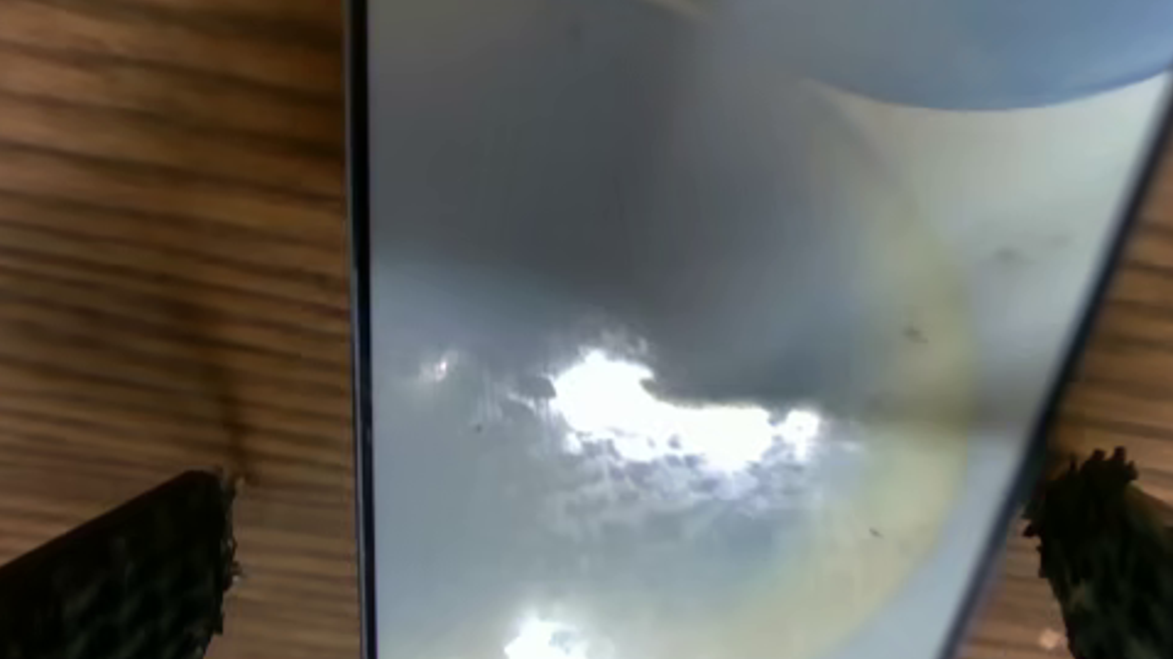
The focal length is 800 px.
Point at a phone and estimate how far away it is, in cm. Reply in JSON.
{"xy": [775, 42], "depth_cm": 7.6}
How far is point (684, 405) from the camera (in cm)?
9.3
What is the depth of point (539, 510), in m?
0.100
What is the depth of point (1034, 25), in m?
0.074
